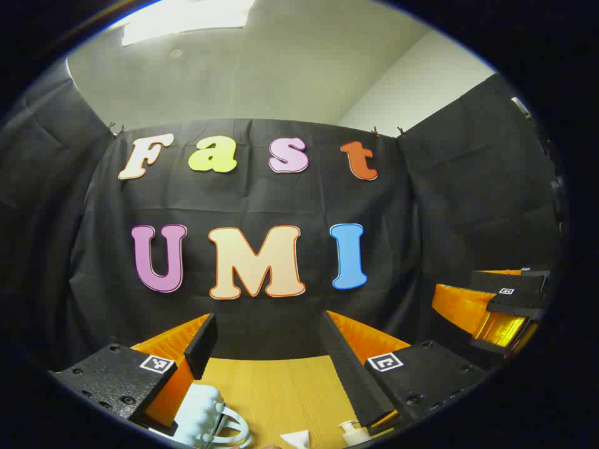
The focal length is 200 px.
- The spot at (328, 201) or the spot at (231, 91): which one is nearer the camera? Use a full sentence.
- Between the spot at (328, 201) and the spot at (231, 91), the lens is nearest to the spot at (328, 201).
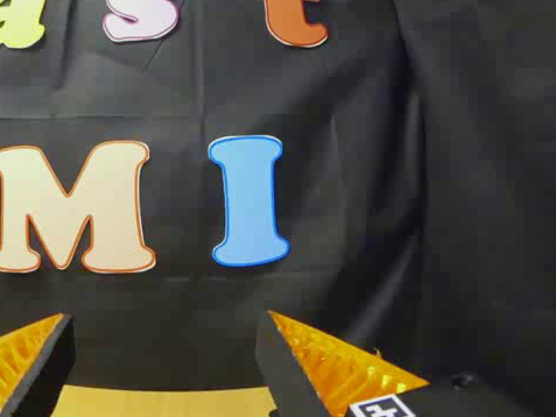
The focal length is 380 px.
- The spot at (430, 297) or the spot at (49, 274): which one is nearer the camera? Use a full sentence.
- Between the spot at (430, 297) and the spot at (49, 274), the lens is nearest to the spot at (49, 274).
